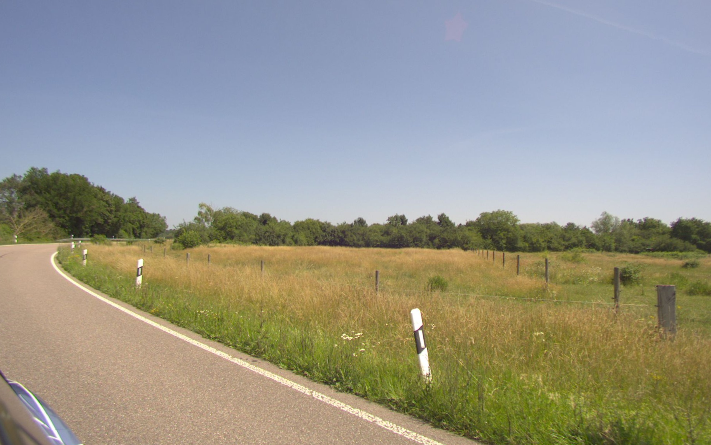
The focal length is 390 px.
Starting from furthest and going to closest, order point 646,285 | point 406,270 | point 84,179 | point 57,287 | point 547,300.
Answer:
point 84,179 > point 406,270 > point 646,285 > point 547,300 > point 57,287

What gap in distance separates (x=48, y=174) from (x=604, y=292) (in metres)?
86.0

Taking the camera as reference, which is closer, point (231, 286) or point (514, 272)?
point (231, 286)

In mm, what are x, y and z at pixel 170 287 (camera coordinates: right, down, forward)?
(-5922, 2009, 12363)

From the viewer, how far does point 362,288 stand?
19.2m

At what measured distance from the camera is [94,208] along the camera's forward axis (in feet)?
243

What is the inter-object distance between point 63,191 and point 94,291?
73.0 m

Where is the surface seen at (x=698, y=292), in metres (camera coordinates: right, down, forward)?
(16.86, 3.35, 19.24)

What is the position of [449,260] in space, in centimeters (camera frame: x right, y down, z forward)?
(857, 332, 3523)

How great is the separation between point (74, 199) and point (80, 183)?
317 cm

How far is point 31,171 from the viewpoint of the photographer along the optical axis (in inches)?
2736

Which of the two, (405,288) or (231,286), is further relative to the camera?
(405,288)

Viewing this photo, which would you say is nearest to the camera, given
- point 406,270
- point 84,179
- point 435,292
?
point 435,292

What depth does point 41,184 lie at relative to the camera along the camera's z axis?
2664 inches

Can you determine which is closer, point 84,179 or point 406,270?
point 406,270

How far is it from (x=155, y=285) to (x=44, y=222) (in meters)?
72.9

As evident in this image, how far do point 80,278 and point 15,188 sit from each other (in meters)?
70.9

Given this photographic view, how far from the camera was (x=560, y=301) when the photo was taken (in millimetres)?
15612

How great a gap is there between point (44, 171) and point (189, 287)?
255 ft

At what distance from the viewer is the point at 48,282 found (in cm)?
1270

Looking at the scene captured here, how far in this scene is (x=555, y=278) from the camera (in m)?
26.1

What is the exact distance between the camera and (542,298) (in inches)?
630

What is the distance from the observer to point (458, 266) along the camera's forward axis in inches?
1191
